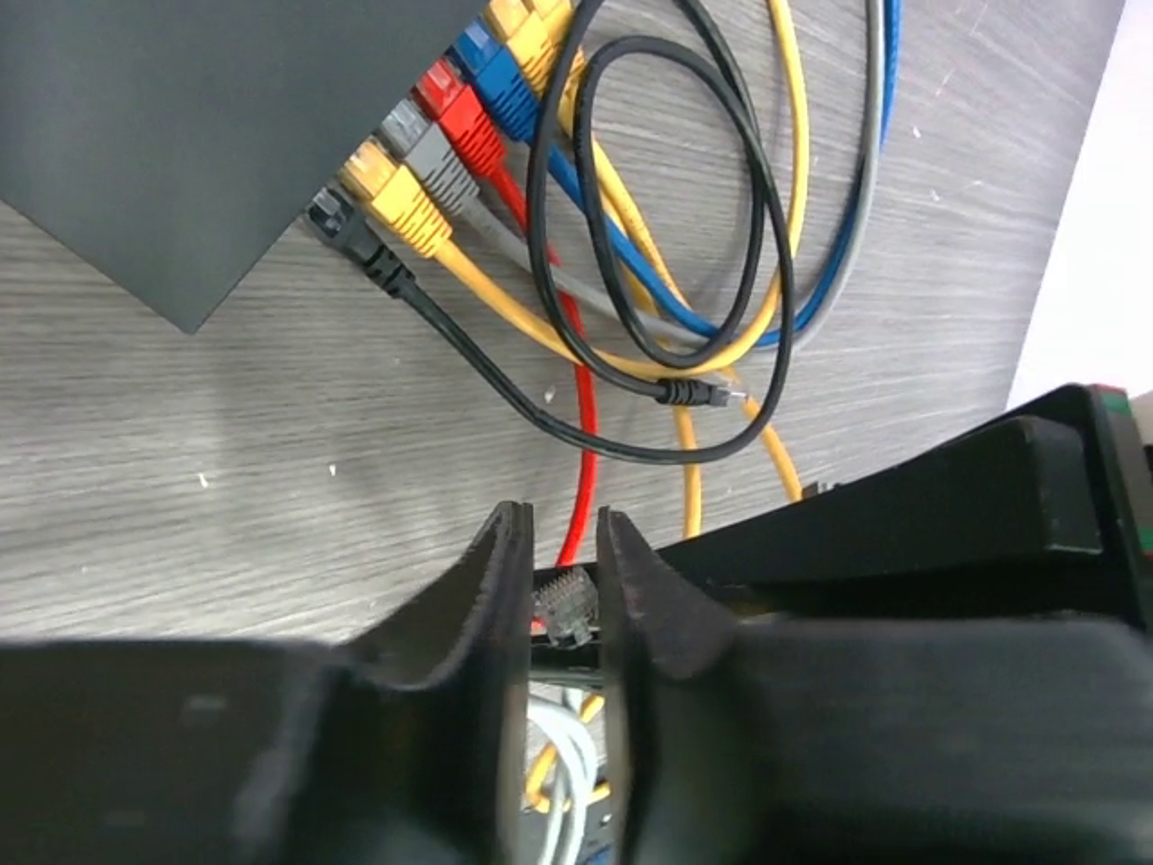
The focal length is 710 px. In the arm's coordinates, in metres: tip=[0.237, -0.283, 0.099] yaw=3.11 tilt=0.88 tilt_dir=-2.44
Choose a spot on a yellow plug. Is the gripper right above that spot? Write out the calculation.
Yellow plug: at (390, 190)
Going straight down, the gripper lands at: (371, 427)
Offset right in the image ≈ 0.001 m
Offset up in the image ≈ 0.066 m
Image right, in the arm's axes = (cos(yaw), sin(yaw)) = (cos(3.11), sin(3.11)) = (-1.000, 0.032)
Image up, in the arm's axes = (-sin(yaw), cos(yaw)) = (-0.032, -1.000)
Move = offset right · image right + offset up · image up = 0.001 · (-1.000, 0.032) + 0.066 · (-0.032, -1.000) = (-0.003, -0.066) m
Goal = tip + move = (0.237, -0.283) + (-0.003, -0.066) = (0.234, -0.349) m
Length of the move = √((-0.003)² + (-0.066)²) = 0.066 m
Lined up (within 0.02 m)? 0.066 ≥ 0.02, so no
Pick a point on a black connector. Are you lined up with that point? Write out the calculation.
Black connector: at (343, 226)
Going straight down, the gripper lands at: (371, 427)
Offset right in the image ≈ -0.011 m
Offset up in the image ≈ 0.058 m
Image right, in the arm's axes = (cos(yaw), sin(yaw)) = (cos(3.11), sin(3.11)) = (-1.000, 0.032)
Image up, in the arm's axes = (-sin(yaw), cos(yaw)) = (-0.032, -1.000)
Move = offset right · image right + offset up · image up = -0.011 · (-1.000, 0.032) + 0.058 · (-0.032, -1.000) = (0.009, -0.058) m
Goal = tip + move = (0.237, -0.283) + (0.009, -0.058) = (0.246, -0.341) m
Length of the move = √(0.009² + (-0.058)²) = 0.059 m
Lined up (within 0.02 m)? 0.059 ≥ 0.02, so no
